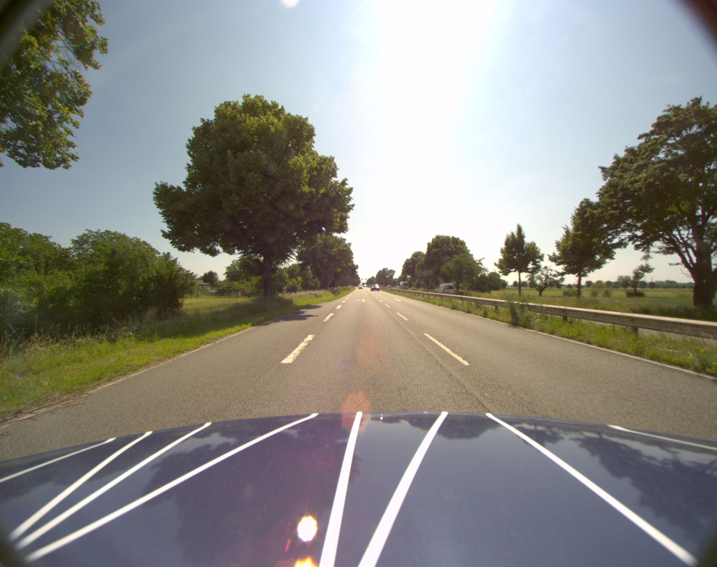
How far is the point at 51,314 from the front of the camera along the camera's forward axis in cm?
1142

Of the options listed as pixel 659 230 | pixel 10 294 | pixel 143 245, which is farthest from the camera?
pixel 143 245

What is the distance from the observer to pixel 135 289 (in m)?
15.6

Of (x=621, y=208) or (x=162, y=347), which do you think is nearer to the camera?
(x=162, y=347)

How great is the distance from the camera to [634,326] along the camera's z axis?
18.9ft

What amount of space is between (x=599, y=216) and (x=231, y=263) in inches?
3094

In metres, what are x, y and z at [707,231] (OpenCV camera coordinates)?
(21.51, -3.38, 15.60)

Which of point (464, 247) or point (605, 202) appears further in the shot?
point (464, 247)

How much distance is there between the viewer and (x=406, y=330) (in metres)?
8.83

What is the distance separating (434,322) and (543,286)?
52880 mm

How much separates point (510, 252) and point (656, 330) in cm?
3269

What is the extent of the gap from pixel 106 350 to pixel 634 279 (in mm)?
75932

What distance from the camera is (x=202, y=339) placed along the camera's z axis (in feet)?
27.0

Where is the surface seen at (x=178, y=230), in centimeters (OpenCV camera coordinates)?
(-1121, -347, 1558)

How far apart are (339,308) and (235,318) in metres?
6.93

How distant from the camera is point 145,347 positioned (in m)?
7.32

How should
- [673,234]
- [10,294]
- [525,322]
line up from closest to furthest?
[525,322] < [10,294] < [673,234]

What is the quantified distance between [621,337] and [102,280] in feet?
74.5

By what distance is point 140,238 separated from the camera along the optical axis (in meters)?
48.1

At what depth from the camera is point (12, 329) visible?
9.88m

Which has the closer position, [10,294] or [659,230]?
[10,294]

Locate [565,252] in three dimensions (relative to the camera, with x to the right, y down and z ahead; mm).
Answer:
(19817, -3228, 24245)

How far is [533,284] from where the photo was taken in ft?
170
